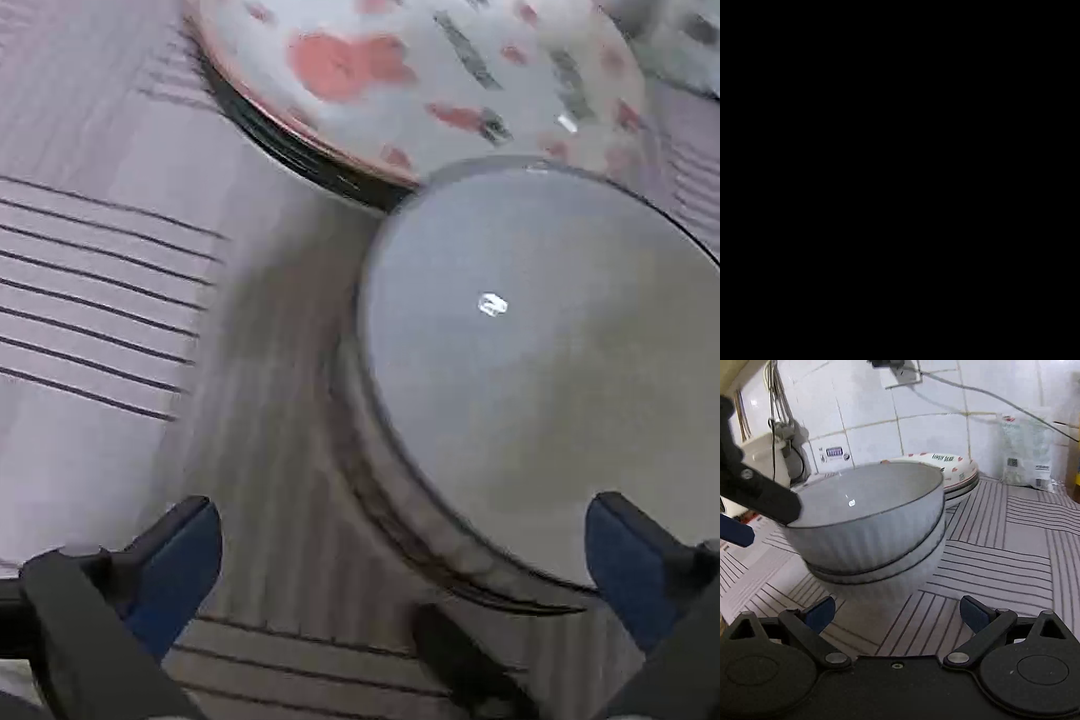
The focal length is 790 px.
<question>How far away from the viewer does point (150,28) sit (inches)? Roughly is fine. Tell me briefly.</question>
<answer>Point (150,28) is at a depth of 13 inches.</answer>
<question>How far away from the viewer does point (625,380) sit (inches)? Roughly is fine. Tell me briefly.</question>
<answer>Point (625,380) is at a depth of 7 inches.</answer>
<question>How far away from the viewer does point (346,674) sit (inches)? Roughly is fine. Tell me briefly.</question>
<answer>Point (346,674) is at a depth of 9 inches.</answer>
